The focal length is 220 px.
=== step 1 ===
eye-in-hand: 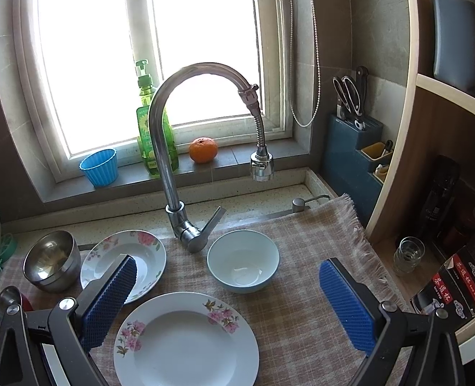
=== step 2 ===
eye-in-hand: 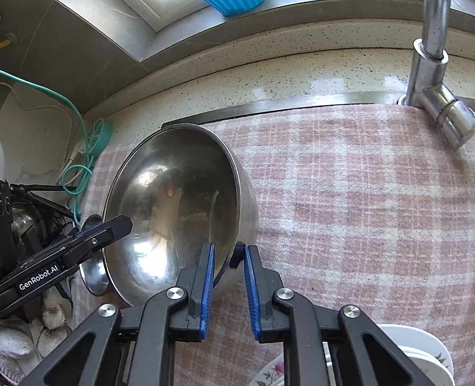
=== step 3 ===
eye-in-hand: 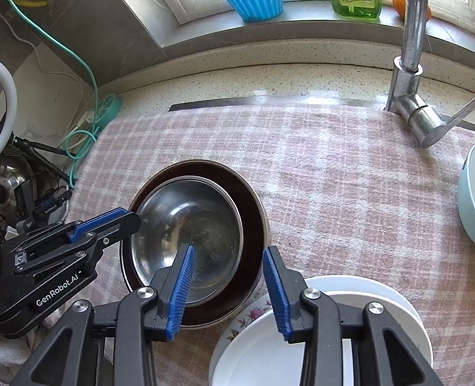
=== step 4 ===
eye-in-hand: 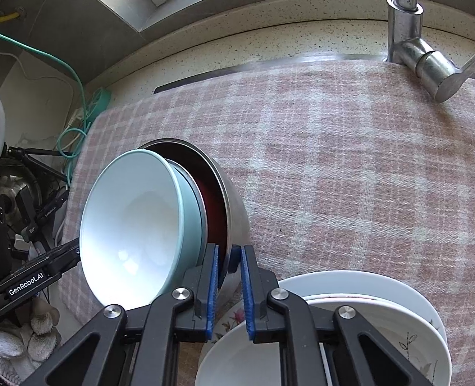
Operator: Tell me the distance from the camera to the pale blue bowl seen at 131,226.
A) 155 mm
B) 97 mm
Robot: A
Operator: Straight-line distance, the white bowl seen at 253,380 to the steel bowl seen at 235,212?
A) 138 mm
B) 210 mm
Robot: A
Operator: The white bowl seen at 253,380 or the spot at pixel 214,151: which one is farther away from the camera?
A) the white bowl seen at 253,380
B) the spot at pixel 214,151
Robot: B
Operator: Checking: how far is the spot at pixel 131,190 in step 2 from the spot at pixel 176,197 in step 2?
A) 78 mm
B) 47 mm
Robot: B
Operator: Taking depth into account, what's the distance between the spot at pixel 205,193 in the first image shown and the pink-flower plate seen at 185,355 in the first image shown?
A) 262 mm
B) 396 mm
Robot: B
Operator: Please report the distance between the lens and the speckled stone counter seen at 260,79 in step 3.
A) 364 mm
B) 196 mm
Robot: A
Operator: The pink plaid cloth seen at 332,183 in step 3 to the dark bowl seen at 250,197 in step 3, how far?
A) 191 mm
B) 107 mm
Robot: B
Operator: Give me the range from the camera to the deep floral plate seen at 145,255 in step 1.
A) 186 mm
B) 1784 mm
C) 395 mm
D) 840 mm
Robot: C
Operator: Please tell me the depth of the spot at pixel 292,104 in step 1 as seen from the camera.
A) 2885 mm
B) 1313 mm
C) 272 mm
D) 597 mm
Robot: D
